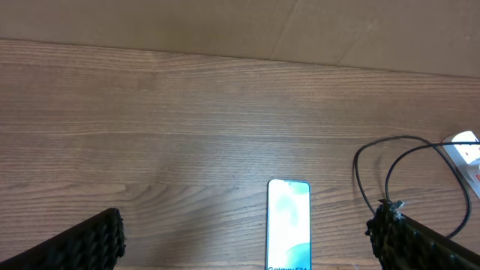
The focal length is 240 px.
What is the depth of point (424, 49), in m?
0.471
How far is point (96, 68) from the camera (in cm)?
44.5
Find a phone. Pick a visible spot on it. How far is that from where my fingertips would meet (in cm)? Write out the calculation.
Where the fingertips would meet: at (238, 221), depth ≈ 9.5 cm
Phone: at (289, 235), depth ≈ 40.7 cm
Forward = object depth - fingertip depth = 40.7 - 9.5 = 31.2 cm
Right of the fingertips ≈ 8.2 cm
Down from the fingertips ≈ 13.4 cm
Straight-line distance = √(forward² + right² + down²) = √(31.2² + 8.2² + 13.4²) = 34.9 cm
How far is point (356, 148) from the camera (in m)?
0.477
